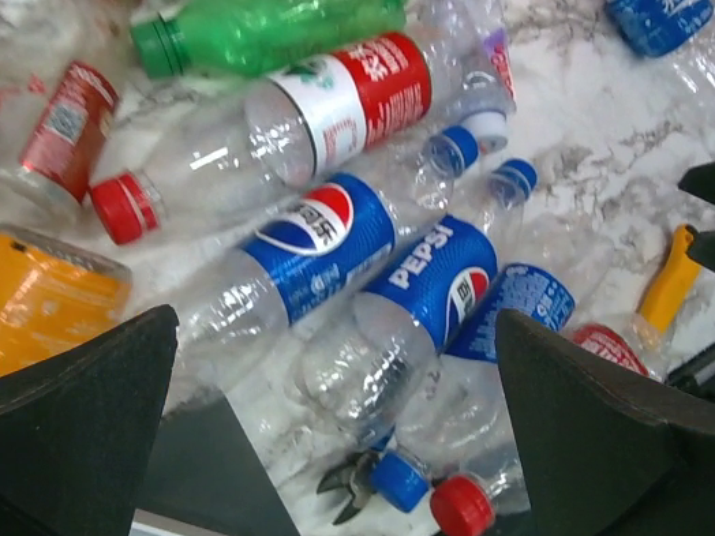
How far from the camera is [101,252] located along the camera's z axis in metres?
0.276

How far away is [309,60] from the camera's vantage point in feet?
0.943

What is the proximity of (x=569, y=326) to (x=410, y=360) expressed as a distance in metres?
0.195

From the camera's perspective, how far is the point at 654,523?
0.233 feet

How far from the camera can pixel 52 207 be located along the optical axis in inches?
8.79

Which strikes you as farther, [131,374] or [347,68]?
[347,68]

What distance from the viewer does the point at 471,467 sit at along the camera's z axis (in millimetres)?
359

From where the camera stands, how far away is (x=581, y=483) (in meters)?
0.094

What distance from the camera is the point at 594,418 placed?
0.088 meters

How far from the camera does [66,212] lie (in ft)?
0.748

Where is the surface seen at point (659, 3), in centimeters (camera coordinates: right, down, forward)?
(26.2, -22.9, 45.1)

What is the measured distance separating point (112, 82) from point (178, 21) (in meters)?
0.061

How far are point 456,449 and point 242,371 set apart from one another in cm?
16.7

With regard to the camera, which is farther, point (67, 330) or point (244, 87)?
point (244, 87)

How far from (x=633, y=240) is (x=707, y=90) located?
218mm

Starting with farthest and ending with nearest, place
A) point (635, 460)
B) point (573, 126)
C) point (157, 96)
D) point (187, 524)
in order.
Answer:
point (573, 126) > point (157, 96) > point (187, 524) > point (635, 460)

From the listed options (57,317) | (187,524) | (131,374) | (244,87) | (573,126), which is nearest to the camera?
(131,374)

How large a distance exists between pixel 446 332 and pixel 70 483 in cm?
22.7

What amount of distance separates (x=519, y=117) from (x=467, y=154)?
11.3 cm

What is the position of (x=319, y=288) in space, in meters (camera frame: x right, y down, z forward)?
(-0.019, 0.010, 0.271)

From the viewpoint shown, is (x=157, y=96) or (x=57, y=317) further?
(x=157, y=96)

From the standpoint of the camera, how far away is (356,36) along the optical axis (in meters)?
0.308

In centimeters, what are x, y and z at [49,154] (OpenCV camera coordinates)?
(-12.5, -4.6, 21.5)
